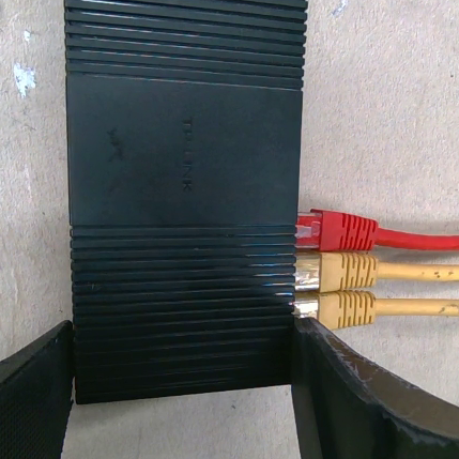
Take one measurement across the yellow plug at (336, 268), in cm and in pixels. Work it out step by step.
Actual size ≈ 1.2 cm
Edges: (336, 253), (336, 290)
Size in pixels = 290 − 253 = 37 px
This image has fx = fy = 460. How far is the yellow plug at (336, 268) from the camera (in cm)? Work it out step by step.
Depth = focal length × actual size / size in pixels = 460 × 1.2 / 37 = 14.9 cm
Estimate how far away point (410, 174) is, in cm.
17.6
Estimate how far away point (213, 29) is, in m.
0.12
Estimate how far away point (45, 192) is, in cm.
14.1
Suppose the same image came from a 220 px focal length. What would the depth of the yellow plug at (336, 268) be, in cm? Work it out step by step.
Depth = focal length × actual size / size in pixels = 220 × 1.2 / 37 = 7.1 cm
